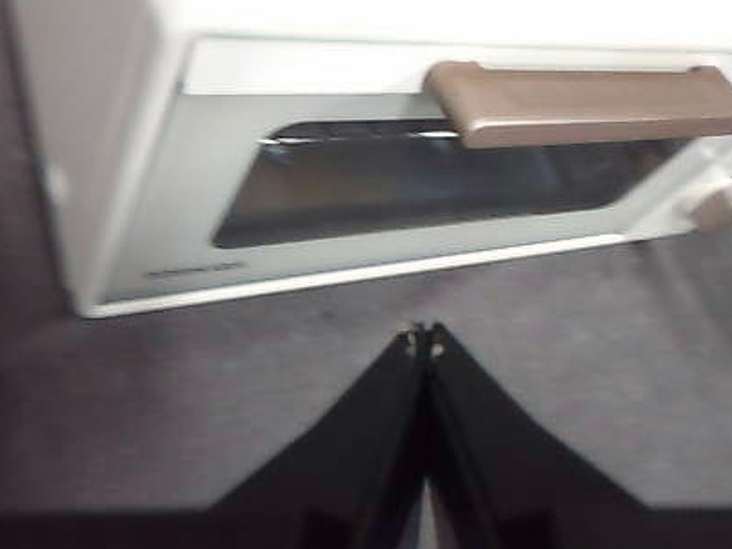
To reach the bar handle located at (593, 104), the hand has to go right.
The Euclidean distance from the gripper fingertips to the oven located at (445, 20) is 14.2 centimeters.
From the viewpoint of this photo, the bar handle located at (593, 104) is 26.8 centimeters away.
